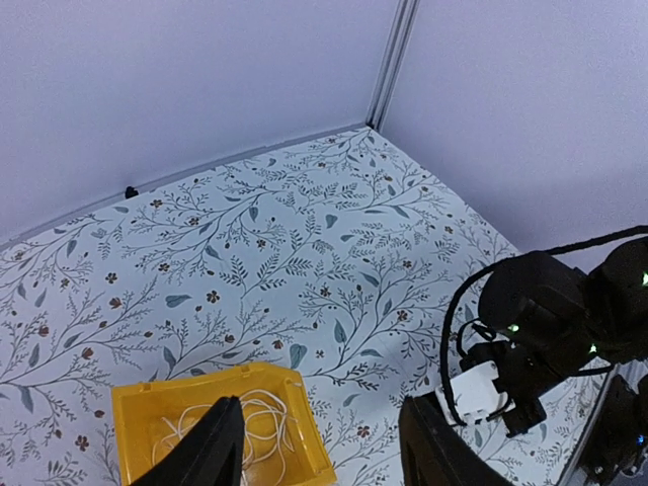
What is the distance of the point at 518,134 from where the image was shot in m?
0.546

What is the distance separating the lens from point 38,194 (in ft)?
1.316

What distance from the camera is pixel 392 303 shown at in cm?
44.8

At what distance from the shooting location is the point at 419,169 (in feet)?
2.222

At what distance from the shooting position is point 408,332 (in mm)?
421

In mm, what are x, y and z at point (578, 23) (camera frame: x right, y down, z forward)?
(411, -342, 368)

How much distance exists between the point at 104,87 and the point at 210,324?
0.349 metres

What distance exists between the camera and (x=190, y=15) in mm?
386

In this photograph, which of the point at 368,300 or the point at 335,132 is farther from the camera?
the point at 335,132

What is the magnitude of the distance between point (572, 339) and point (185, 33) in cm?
56.6

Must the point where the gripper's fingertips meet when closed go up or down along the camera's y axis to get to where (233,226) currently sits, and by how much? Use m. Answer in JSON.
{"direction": "up", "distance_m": 0.069}

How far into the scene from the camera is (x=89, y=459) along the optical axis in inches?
9.68

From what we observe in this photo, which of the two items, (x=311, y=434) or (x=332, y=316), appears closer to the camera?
(x=311, y=434)

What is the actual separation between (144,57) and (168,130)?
0.133 meters

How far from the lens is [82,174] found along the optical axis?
43.8 cm

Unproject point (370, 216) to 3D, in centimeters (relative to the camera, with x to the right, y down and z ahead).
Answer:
(8.0, -3.6, 55.5)

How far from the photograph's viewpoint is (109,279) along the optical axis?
39.0cm

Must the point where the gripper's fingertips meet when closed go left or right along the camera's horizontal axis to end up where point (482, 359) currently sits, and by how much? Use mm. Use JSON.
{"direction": "right", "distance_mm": 155}

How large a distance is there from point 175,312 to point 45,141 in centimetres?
30.8

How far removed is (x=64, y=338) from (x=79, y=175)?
0.252 m

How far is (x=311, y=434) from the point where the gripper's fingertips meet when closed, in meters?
0.230

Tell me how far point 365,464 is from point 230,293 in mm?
255

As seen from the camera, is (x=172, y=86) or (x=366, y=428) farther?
(x=172, y=86)

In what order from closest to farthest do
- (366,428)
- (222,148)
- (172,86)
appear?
(366,428), (172,86), (222,148)

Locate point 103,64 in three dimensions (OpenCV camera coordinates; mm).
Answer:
(-287, -230, 354)

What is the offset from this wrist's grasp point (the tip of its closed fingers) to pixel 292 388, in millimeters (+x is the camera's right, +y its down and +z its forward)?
(-28, 92, 216)

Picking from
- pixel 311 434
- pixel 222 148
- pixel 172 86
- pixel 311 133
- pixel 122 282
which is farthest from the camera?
pixel 311 133
